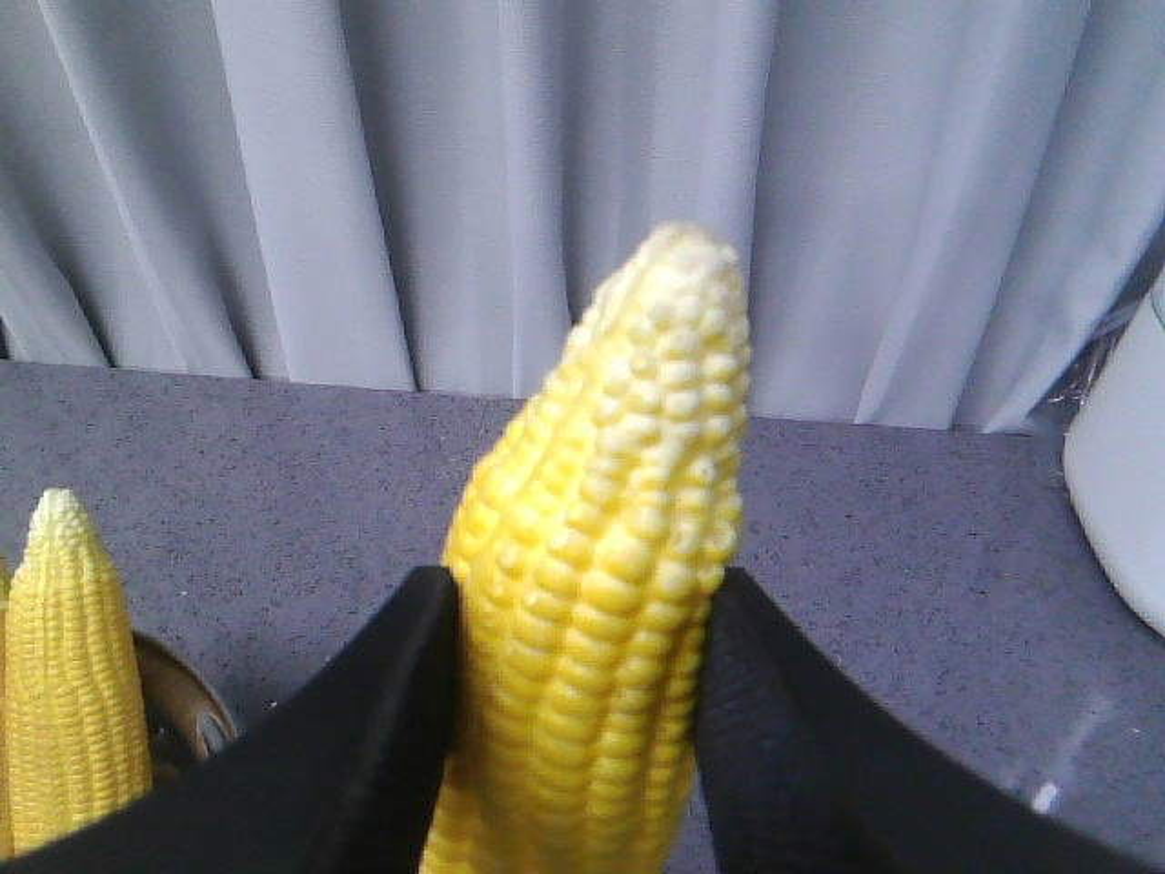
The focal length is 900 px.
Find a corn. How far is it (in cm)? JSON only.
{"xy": [596, 528], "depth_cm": 10.2}
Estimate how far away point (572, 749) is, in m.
0.107
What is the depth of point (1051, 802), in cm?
47.3
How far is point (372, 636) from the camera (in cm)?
9.5
